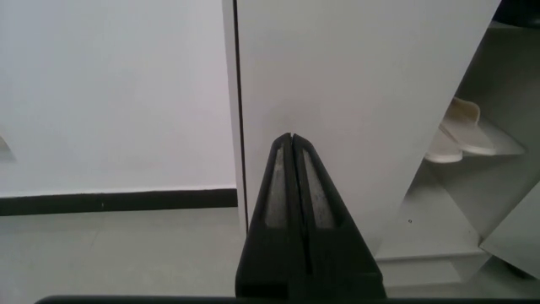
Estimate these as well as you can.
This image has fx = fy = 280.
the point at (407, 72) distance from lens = 29.8 cm
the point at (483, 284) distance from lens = 70.2 cm
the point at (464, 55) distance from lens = 29.2 cm
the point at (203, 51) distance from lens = 56.3 cm
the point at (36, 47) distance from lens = 54.1 cm
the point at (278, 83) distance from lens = 28.8 cm
